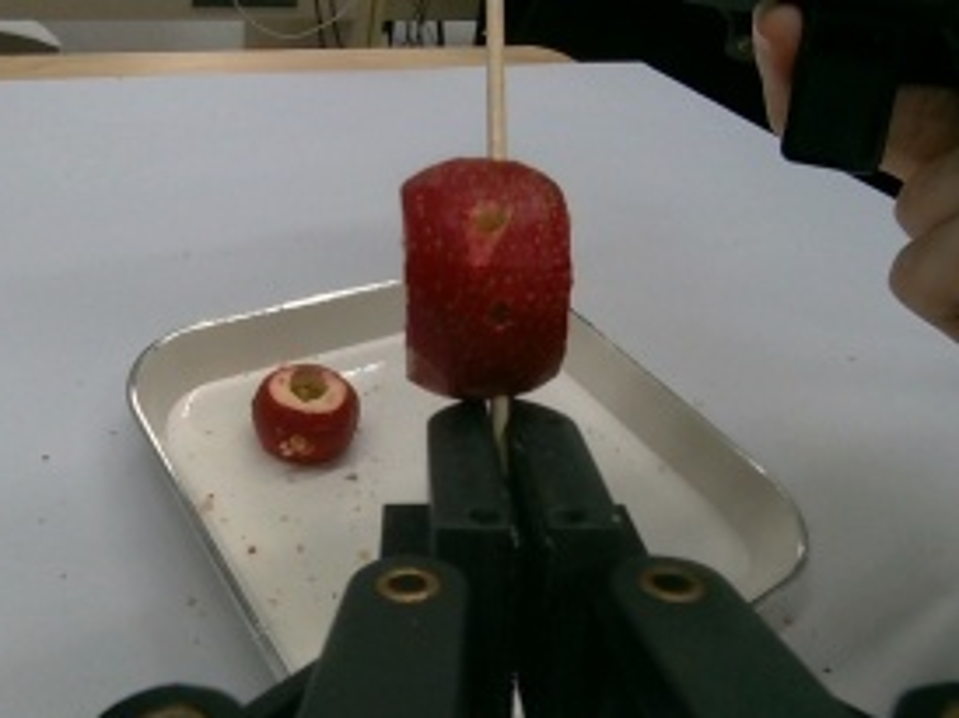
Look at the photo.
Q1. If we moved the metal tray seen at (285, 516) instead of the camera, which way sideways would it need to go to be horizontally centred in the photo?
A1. right

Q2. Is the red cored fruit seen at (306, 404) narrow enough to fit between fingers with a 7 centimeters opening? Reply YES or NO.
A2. YES

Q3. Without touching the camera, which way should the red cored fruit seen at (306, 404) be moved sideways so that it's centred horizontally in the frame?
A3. right

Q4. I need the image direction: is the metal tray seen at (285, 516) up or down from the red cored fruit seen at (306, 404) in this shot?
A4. down

